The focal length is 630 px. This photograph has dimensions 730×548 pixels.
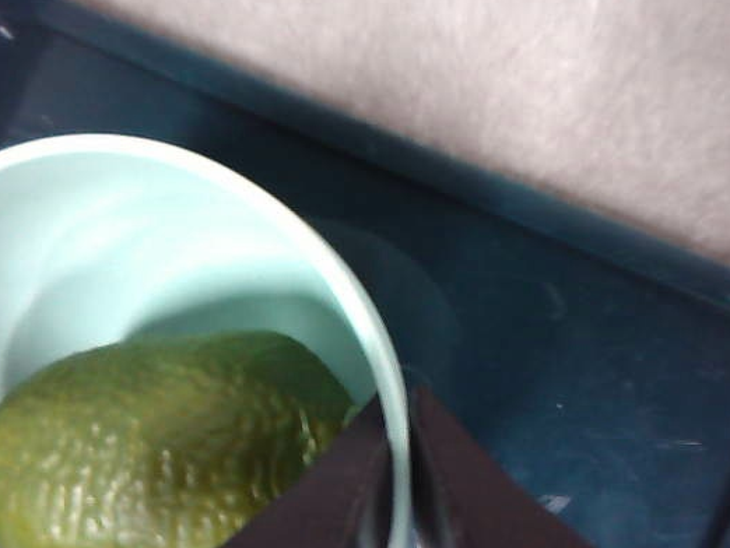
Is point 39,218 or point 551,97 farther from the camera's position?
point 551,97

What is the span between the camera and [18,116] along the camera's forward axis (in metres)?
0.197

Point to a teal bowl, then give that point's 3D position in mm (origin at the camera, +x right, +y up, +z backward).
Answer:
(109, 232), at (-57, 9, -146)

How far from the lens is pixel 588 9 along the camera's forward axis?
16.7cm

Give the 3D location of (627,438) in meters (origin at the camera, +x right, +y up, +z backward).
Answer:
(0.067, -0.042, -0.158)

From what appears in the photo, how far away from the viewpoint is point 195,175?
0.391ft

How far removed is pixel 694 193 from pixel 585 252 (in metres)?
0.032

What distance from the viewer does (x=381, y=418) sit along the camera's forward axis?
107 mm

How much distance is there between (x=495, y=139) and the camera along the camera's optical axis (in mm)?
170

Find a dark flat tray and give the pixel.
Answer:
(599, 373)

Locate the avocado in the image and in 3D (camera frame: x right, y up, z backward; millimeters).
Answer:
(151,450), at (-39, -33, -120)

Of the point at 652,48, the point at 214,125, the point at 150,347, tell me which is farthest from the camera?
the point at 214,125

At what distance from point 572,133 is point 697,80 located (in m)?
0.034

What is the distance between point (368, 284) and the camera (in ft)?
0.570

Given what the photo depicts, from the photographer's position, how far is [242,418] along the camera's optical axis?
12.5cm

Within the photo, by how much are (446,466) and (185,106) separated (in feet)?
0.453

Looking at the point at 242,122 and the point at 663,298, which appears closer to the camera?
the point at 663,298

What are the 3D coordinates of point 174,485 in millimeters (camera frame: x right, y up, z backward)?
(-34, -38, -118)

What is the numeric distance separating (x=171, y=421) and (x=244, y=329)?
1.43 inches

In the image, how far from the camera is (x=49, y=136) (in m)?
0.194
